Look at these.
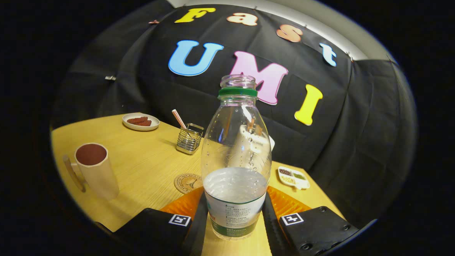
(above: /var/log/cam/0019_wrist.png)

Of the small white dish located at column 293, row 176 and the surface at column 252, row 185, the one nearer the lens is the surface at column 252, row 185.
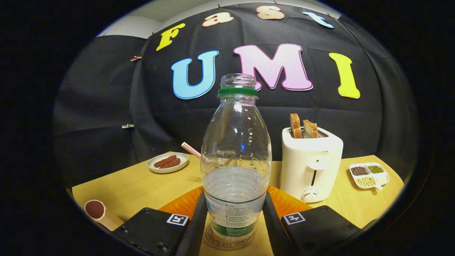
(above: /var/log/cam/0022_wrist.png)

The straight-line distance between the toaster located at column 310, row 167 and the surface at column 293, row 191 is 7.3 cm.
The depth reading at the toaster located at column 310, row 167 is 16.7 cm.
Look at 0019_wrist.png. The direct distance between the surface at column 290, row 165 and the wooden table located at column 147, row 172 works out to 79.5 cm.
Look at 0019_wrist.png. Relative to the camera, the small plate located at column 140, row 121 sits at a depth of 52.9 cm.
